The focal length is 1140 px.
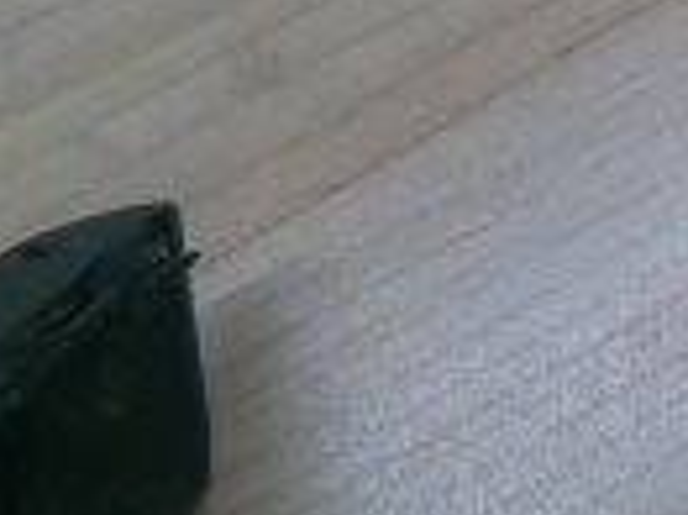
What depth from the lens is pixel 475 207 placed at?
10.6 centimetres

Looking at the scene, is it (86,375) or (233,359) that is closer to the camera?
(86,375)

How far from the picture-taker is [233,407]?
4.16 inches

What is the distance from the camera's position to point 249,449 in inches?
4.10

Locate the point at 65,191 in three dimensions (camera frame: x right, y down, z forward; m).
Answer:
(-0.025, -0.006, 0.116)

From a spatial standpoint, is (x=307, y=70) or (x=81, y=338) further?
(x=307, y=70)

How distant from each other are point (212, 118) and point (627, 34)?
41 millimetres

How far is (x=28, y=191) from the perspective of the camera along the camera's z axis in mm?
117

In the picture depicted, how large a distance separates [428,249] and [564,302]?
0.044ft

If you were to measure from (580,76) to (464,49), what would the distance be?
0.039ft

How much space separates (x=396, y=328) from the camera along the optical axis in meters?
0.10

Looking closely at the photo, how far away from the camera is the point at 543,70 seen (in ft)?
0.36

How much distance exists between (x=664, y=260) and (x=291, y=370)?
1.35 inches

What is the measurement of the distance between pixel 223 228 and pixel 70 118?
0.02 meters

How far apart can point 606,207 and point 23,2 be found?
0.06 m

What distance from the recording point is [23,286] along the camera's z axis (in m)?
0.08

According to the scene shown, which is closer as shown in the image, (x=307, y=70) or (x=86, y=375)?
(x=86, y=375)

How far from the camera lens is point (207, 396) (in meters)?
0.11

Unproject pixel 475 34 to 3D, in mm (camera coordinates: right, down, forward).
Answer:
(13, -22, 112)

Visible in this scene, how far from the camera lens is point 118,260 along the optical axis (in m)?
0.08

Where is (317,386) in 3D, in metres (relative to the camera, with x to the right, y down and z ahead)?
(-0.002, 0.011, 0.104)
